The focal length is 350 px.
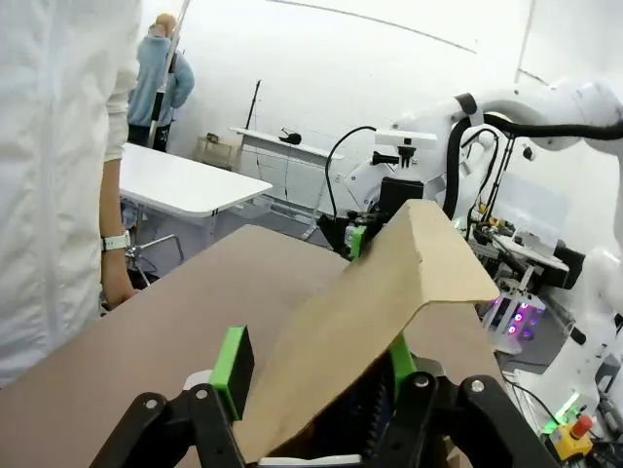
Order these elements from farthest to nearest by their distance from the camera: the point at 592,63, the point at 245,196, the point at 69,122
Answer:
the point at 592,63 > the point at 245,196 > the point at 69,122

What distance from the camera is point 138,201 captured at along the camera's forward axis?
841mm

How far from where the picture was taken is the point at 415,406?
0.307 feet

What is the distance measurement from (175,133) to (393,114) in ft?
8.630

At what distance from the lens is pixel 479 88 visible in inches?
133.82

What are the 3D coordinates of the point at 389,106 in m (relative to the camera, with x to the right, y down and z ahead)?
(0.853, -1.447, 3.628)

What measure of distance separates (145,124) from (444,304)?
91.37 inches

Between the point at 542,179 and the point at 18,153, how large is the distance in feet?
13.527

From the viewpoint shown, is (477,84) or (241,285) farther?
(477,84)

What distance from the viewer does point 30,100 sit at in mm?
239

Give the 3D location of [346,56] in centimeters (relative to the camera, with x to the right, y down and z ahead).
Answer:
(37.6, -201.5, 353.4)

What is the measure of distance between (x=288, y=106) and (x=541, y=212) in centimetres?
282.6

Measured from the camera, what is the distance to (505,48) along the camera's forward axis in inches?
125.74

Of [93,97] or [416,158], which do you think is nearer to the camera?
[93,97]

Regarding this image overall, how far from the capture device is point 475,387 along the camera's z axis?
97mm

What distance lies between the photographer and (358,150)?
12.565 feet

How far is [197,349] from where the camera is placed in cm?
40.8

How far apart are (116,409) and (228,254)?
0.429 meters

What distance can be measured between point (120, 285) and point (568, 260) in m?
3.272

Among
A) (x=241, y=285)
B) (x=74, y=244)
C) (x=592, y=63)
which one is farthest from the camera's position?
(x=592, y=63)

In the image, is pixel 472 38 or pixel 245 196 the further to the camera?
pixel 472 38

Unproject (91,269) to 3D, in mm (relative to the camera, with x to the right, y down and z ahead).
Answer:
(-302, 42, 419)

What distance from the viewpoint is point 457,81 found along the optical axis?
342.4cm
